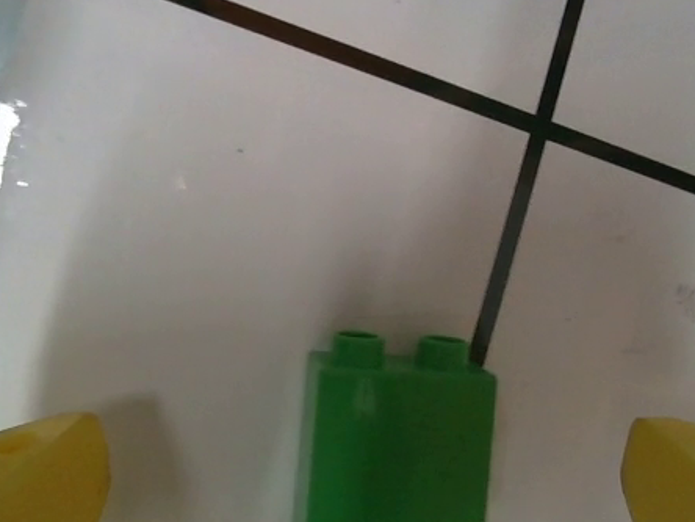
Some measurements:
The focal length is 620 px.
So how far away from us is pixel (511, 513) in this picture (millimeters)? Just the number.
125
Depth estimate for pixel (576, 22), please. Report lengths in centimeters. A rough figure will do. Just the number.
12
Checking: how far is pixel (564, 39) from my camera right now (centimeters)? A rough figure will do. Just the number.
12
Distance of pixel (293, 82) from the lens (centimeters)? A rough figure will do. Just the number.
11
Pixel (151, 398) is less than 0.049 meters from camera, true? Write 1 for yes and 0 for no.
0
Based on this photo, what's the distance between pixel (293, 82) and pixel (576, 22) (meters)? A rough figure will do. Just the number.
0.06
